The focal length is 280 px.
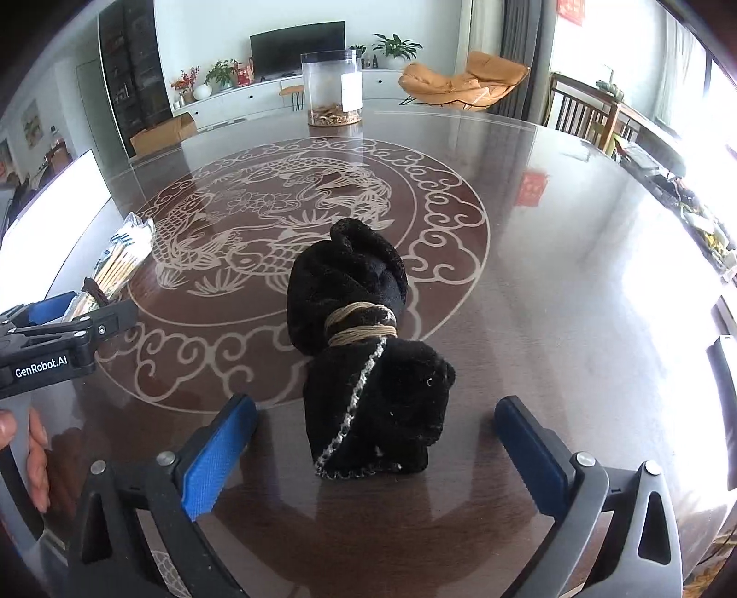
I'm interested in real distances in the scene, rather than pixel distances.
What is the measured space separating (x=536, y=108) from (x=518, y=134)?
2185 millimetres

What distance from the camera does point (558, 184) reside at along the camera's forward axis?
24.6 centimetres

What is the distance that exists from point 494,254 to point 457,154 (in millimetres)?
174

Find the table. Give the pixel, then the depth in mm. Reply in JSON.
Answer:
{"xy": [575, 239], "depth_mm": 183}

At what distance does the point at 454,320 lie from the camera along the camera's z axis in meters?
0.134

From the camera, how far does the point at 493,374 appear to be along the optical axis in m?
0.116

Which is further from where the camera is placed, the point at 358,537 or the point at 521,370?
the point at 521,370

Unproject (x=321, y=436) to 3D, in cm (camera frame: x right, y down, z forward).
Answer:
(-1.6, 3.7, 8.2)

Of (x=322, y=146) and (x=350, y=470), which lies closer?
(x=350, y=470)

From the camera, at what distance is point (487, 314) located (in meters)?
0.136

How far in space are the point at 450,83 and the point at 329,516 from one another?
2.233m

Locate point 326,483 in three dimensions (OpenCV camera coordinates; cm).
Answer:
(-1.7, 6.1, 8.9)

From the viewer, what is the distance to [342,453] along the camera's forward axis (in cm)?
8.1

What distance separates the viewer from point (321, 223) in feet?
0.613

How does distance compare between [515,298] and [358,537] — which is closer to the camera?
[358,537]

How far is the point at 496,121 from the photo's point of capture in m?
0.393

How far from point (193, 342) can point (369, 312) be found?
0.099 metres

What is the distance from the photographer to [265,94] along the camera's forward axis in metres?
1.870
